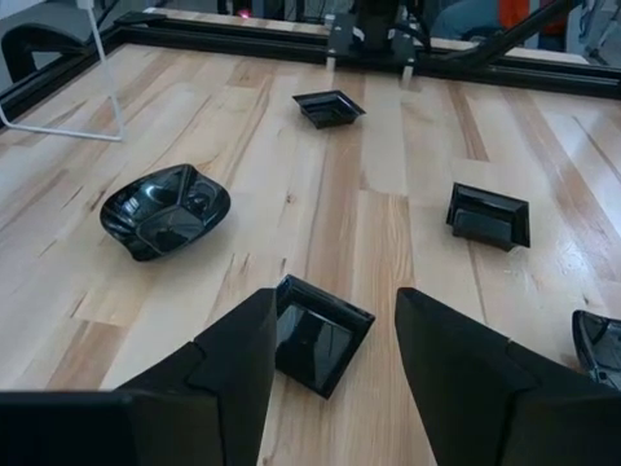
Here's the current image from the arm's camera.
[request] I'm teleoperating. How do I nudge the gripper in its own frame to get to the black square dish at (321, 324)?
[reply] Right: 2 millimetres, down: 80 millimetres, forward: 122 millimetres
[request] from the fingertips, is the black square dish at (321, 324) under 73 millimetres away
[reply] No
